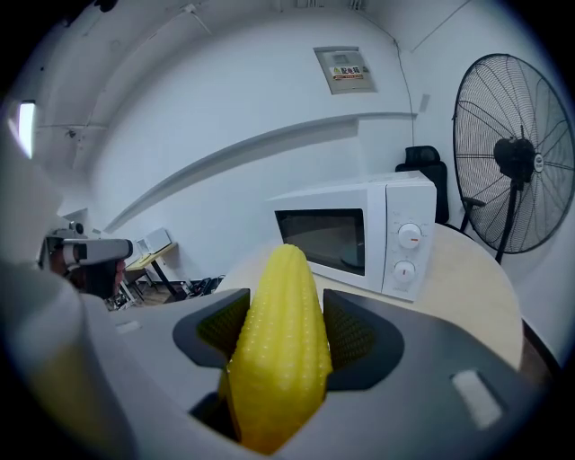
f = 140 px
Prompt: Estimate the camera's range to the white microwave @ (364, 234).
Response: 25.1 centimetres

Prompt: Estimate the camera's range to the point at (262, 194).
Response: 128.8 centimetres

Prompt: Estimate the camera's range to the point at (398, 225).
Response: 19.1 centimetres

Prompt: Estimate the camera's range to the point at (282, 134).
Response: 108.5 centimetres

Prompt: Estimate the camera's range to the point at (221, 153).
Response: 111.3 centimetres

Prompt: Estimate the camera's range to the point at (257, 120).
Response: 93.4 centimetres

